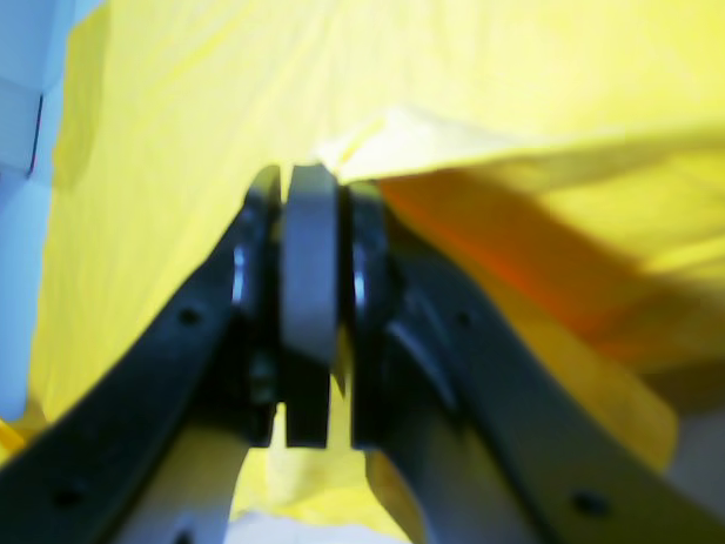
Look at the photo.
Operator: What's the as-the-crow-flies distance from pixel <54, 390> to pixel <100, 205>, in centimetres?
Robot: Looks like 17.3 centimetres.
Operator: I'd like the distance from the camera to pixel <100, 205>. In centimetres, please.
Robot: 57.1 centimetres.
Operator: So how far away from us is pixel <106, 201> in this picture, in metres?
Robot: I'd estimate 0.563 metres.
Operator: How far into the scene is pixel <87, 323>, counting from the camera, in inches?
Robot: About 21.4 inches from the camera.
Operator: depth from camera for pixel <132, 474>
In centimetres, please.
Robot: Maybe 5.9 centimetres.
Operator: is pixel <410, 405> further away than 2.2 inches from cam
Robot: yes
